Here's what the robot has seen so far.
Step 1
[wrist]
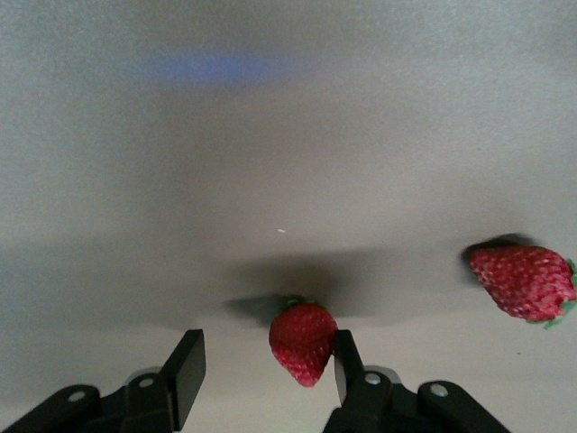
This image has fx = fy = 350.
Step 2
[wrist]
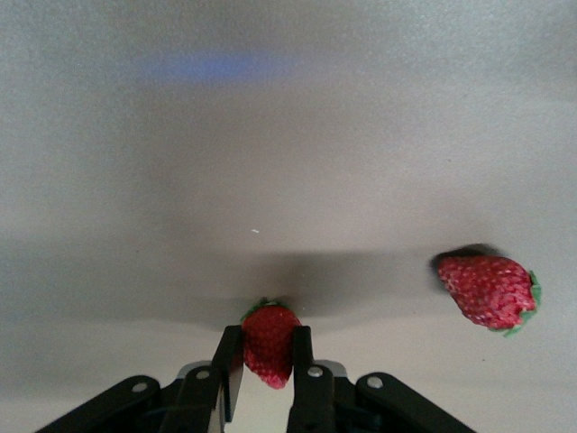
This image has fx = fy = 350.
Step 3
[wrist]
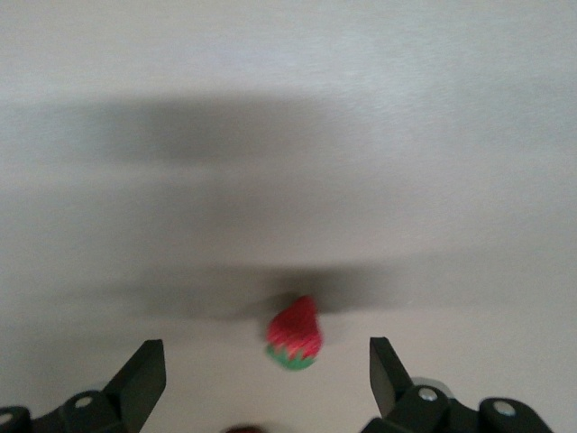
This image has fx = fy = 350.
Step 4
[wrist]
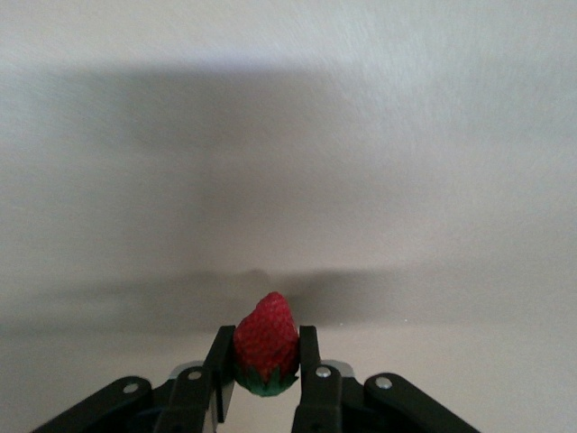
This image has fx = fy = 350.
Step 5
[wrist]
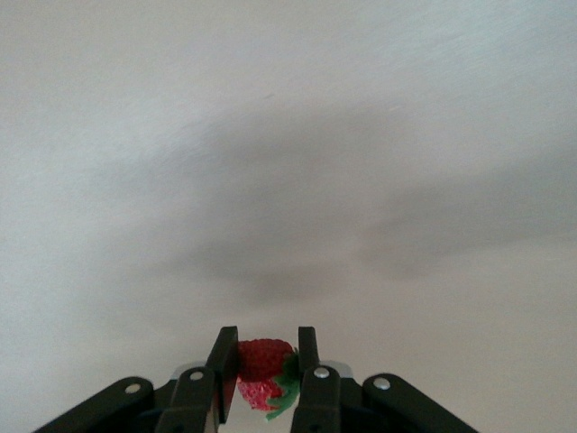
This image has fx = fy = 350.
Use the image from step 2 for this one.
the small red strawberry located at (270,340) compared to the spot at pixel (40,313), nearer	the small red strawberry located at (270,340)
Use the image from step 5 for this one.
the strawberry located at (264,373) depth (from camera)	137 millimeters
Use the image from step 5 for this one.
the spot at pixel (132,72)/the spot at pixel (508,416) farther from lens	the spot at pixel (508,416)
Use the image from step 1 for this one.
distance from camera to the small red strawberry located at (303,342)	146 millimeters
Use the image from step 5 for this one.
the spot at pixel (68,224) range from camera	282 millimeters
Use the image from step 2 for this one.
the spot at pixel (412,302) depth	167 millimeters
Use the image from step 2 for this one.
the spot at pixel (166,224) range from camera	143 millimeters
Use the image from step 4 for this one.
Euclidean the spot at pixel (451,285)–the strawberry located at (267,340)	99 millimeters
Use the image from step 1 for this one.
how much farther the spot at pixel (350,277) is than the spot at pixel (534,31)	56 millimeters
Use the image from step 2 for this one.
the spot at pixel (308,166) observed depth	127 millimeters
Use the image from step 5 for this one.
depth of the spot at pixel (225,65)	213 millimeters
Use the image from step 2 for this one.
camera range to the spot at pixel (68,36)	104 millimeters
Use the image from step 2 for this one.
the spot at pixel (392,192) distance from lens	133 millimeters
